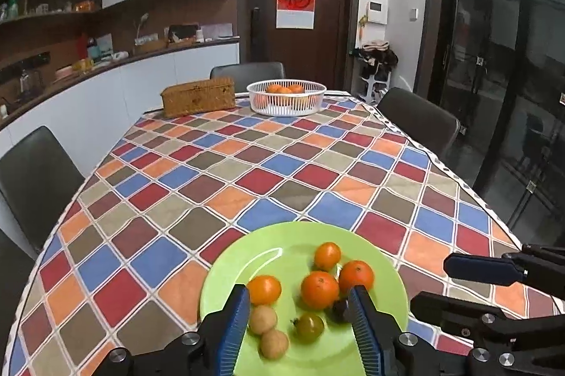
[request] Hey, how wide's the greenish tomato? Answer in a sentence.
[reply] The greenish tomato has a width of 2.9 cm.
[request] How far off is the greenish tomato @ (309, 327) from the white basket @ (286, 97)? Answer in a sentence.
[reply] distance from the white basket to the greenish tomato is roughly 64.7 cm
[request] Please tell me the depth of the white basket as seen from the camera. Answer in a sentence.
[reply] The white basket appears at a camera distance of 67.2 cm.
